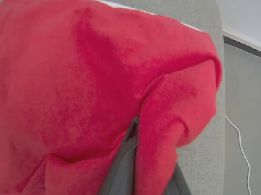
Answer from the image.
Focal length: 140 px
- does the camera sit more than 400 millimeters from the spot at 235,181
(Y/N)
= Y
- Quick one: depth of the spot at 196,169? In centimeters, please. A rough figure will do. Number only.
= 17
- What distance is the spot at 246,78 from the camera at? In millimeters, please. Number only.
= 636
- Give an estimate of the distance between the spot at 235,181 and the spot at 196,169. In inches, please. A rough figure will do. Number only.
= 23
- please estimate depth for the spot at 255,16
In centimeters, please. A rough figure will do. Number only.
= 50
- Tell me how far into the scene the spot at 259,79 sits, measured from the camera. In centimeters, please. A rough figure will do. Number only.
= 65
